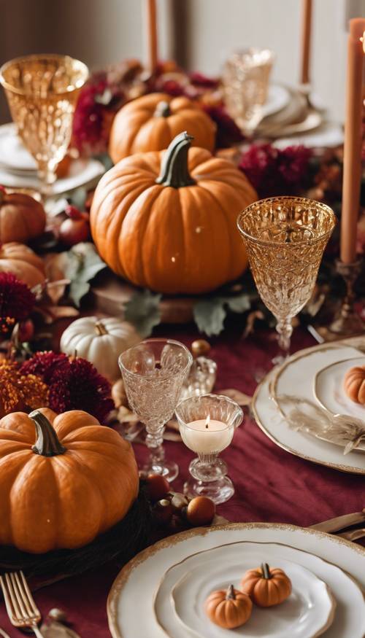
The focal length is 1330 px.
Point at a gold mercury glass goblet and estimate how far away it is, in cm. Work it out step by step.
Position in the image: (285, 254)
Edges: (279, 362), (287, 197)
Span in pixels = √((287 - 279)² + (362 - 197)²) = 165 px
Physical span ≈ 17.5 cm
Distance from the camera = focal length × physical span / span in pixels = 1330 × 17.5 / 165 = 141.1 cm
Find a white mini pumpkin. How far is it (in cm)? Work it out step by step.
Position in the image: (99, 342)
Edges: (61, 336), (137, 343)
Span in pixels = √((137 - 61)² + (343 - 336)²) = 76 px
Physical span ≈ 8.5 cm
Distance from the camera = focal length × physical span / span in pixels = 1330 × 8.5 / 76 = 148.8 cm
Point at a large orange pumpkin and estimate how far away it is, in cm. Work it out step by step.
Position in the image: (172, 219)
Edges: (90, 211), (235, 226)
Span in pixels = √((235 - 90)² + (226 - 211)²) = 146 px
Physical span ≈ 17.2 cm
Distance from the camera = focal length × physical span / span in pixels = 1330 × 17.2 / 146 = 156.7 cm
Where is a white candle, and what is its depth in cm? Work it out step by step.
Position in the image: (206, 435)
Edges: (181, 436), (232, 435)
Span in pixels = √((232 - 181)² + (436 - 435)²) = 51 px
Physical span ≈ 5.0 cm
Distance from the camera = focal length × physical span / span in pixels = 1330 × 5.0 / 51 = 130.4 cm
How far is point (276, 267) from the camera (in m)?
1.38
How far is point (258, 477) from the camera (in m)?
1.34
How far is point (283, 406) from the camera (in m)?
1.38
